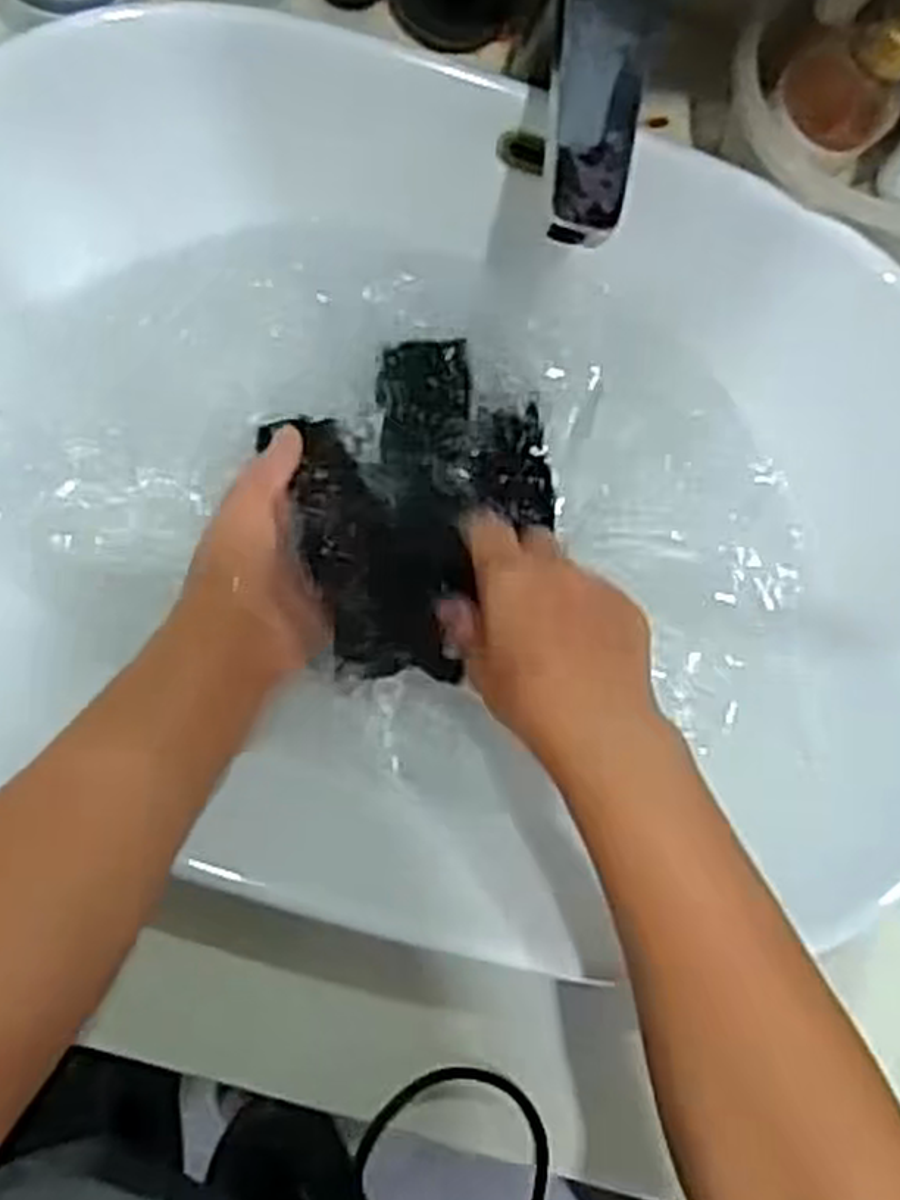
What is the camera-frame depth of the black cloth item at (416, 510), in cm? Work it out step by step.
Opposite edges: (436, 339), (436, 681)
Physical span across the view ≈ 17.8 cm
Span in the image = 681 − 339 = 342 px
Focal length ≈ 1140 px
Depth = focal length × physical span ÷ span in the image = 1140 × 17.8 ÷ 342 = 59.3 cm
